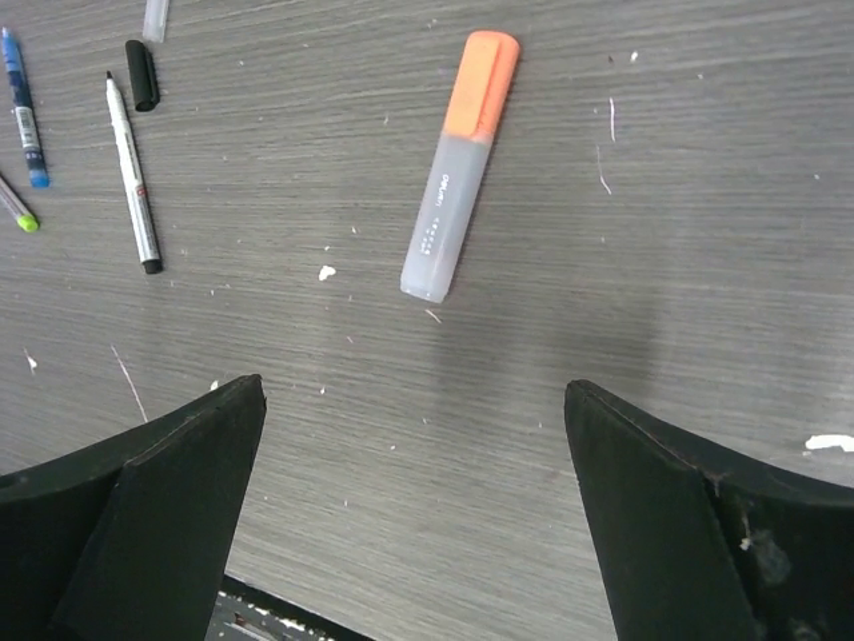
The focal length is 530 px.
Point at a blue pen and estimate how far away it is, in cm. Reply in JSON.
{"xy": [22, 99], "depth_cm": 37.1}
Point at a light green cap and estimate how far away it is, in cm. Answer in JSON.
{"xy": [28, 223], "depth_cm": 37.4}
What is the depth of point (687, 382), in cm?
20.6
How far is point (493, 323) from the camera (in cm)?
23.9
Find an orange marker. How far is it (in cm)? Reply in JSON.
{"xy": [490, 54], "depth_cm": 21.5}
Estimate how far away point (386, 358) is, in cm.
26.4
